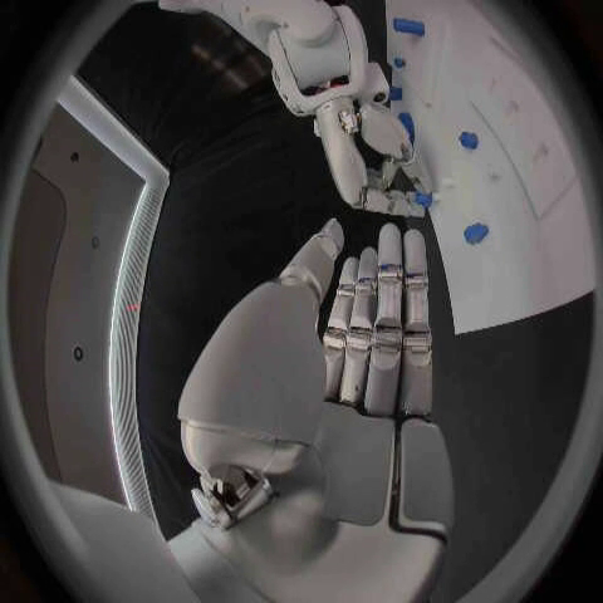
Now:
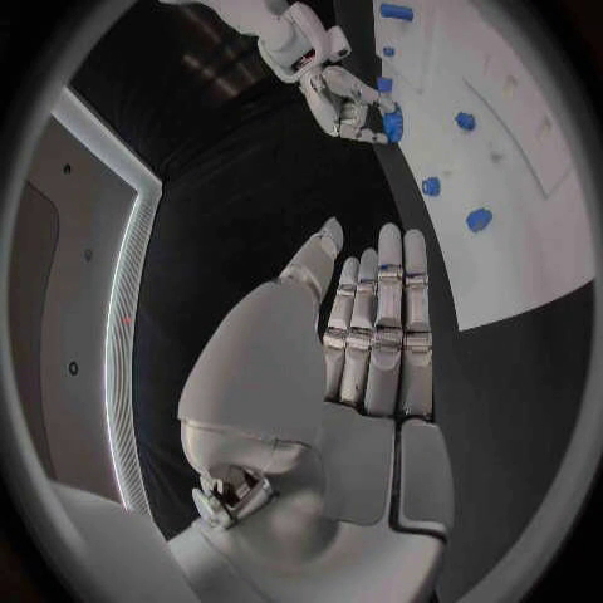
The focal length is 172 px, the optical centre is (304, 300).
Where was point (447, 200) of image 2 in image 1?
[449, 212]
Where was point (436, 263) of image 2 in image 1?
[437, 270]
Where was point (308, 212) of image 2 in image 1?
[315, 209]
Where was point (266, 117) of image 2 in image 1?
[276, 111]
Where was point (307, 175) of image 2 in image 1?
[315, 172]
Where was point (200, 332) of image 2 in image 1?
[205, 321]
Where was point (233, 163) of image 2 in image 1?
[241, 156]
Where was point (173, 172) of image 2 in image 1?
[182, 162]
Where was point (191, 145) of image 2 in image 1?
[200, 135]
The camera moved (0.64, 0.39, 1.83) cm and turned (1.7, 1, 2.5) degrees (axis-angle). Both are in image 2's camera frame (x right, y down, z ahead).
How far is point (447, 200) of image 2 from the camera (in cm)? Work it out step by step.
Same point in image 1: (449, 212)
Lens distortion: too large to triangulate
Depth: about 15.5 cm
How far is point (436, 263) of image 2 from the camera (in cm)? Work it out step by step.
Same point in image 1: (437, 270)
Lens distortion: too large to triangulate
Depth: about 22.0 cm
